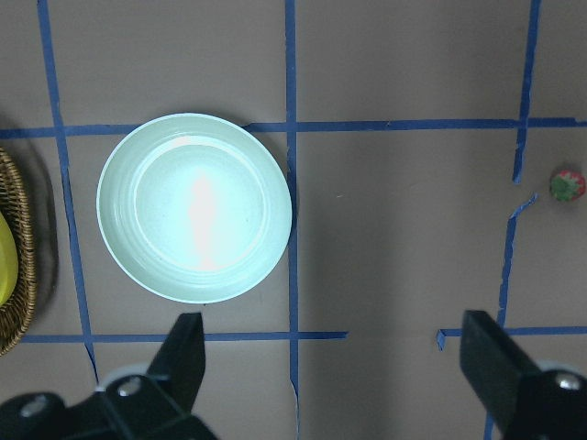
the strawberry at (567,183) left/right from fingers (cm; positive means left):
-25.1
